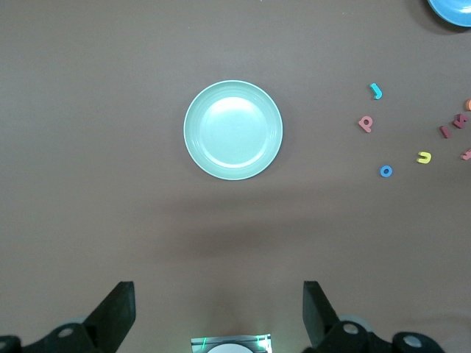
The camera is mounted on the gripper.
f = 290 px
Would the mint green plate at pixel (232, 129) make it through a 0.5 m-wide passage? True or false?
True.
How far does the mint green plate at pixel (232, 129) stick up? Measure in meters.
Its top is 0.022 m up.
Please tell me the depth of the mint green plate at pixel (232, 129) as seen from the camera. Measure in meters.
0.584 m from the camera.
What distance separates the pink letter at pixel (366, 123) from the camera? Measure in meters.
Depth: 0.588 m.
